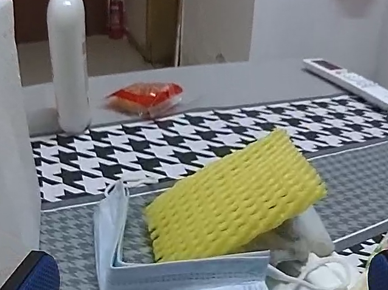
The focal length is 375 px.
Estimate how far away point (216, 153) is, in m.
0.374
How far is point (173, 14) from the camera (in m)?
2.746
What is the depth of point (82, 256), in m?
0.243
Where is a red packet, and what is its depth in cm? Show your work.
Location: (146, 96)
Edge pixels: (107, 99), (176, 99)
Span in the image = 176 − 107 = 69 px
Physical span ≈ 8.6 cm
Depth = focal length × physical span ÷ span in the image = 375 × 8.6 ÷ 69 = 46.7 cm
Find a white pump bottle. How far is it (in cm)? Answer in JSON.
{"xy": [67, 50], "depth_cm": 34.0}
